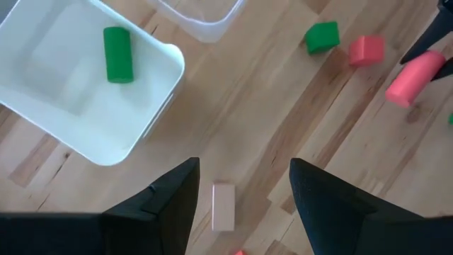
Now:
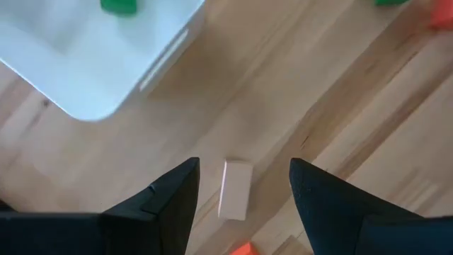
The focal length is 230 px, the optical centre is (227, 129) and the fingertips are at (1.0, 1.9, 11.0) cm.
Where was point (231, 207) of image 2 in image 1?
[222, 222]
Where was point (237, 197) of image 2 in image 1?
[225, 213]
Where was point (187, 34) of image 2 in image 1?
[174, 93]
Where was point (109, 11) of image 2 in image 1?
[113, 83]
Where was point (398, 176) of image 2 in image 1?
[352, 179]
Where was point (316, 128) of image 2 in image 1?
[280, 149]
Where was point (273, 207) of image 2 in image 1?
[256, 217]
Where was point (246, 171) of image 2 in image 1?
[230, 190]
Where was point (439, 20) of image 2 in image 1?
[356, 61]
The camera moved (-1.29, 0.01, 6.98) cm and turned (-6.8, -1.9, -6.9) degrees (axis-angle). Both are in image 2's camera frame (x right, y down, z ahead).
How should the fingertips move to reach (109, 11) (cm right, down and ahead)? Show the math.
Same point in image 1: (113, 83)
Lens distortion: small
With the camera's turn undone = (113, 83) rotated by (6.8, 1.9, 6.9) degrees = (127, 41)
Disparity in y = 41 − 11 = 30 px
Pixels from centre = 41 − 129 = -88 px
Depth = (focal length × move down − pixels from centre × move ahead) / disparity = (230 × 0.01 − (-88) × 6.98) / 30 = (2.3 − (-614.24)) / 30 = 616.54 / 30 = 20.6 cm
Right of the camera ≈ -10.8 cm
Down from the camera ≈ -10.8 cm
From the fingertips = (right, down, depth) − fingertips = (-10.8, -10.8, 20.6) − (1.0, 1.9, 11.0) = (-11.8, -12.7, 9.6) cm
Between the fingers? no
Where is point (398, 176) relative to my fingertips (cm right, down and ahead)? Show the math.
Same point in image 1: (352, 179)
Lens distortion: small
With the camera's turn undone = (352, 179) rotated by (6.8, 1.9, 6.9) degrees = (354, 167)
Disparity in x = 354 − 398 = -44 px
Pixels from centre = 354 − 227 = 127 px
Depth = (focal length × move right − pixels from centre × move ahead) / disparity = (230 × (-1.29) − 127 × 6.98) / (-44) = (-296.7 − 886.46) / (-44) = -1183.16 / (-44) = 26.9 cm
Right of the camera ≈ 20.3 cm
Down from the camera ≈ 5.5 cm
From the fingertips = (right, down, depth) − fingertips = (20.3, 5.5, 26.9) − (1.0, 1.9, 11.0) = (19.3, 3.6, 15.9) cm
Between the fingers? no
